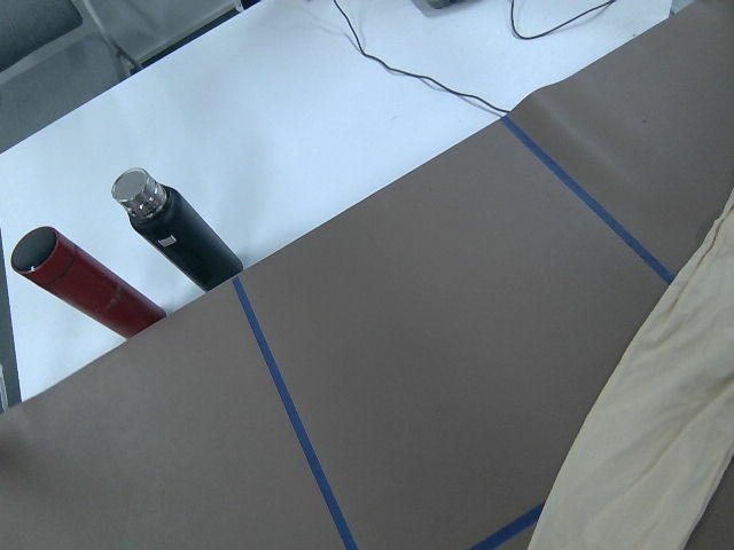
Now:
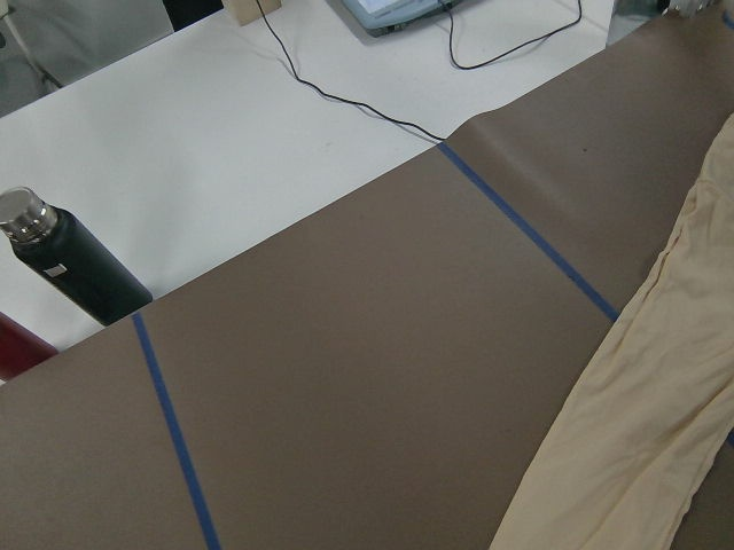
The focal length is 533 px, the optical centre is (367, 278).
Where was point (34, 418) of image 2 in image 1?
[158, 367]
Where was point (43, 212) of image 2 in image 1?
[156, 191]
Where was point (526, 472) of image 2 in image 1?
[586, 416]
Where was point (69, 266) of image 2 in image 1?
[177, 237]
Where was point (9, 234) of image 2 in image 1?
[129, 210]
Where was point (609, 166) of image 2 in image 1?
[670, 136]
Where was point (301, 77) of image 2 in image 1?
[366, 51]
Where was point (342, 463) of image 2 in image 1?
[422, 406]
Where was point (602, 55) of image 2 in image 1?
[666, 24]
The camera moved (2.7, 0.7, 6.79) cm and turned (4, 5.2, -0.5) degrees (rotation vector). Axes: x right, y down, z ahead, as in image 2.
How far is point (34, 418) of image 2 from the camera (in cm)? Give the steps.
In image 1: (158, 367)
Lens distortion: small
With the camera's turn undone = (158, 367) rotated by (-4, -5.2, 0.5) degrees = (95, 408)
Parallax in x = 95 - 34 = 61 px
Pixels from centre = 95 - 367 = -272 px
Depth = (focal length * move right - pixels from centre * move ahead) / parallax = (533 * 2.7 - (-272) * 6.79) / 61 = (1439.1 - (-1846.88)) / 61 = 3285.98 / 61 = 53.9 cm
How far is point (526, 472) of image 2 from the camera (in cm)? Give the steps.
In image 1: (586, 416)
Lens distortion: small
With the camera's turn undone = (586, 416) rotated by (-4, -5.2, 0.5) degrees = (534, 453)
Parallax in y = 453 - 472 = -19 px
Pixels from centre = 453 - 278 = 175 px
Depth = (focal length * move down - pixels from centre * move ahead) / parallax = (533 * 0.7 - 175 * 6.79) / (-19) = (373.1 - 1188.25) / (-19) = -815.15 / (-19) = 42.9 cm
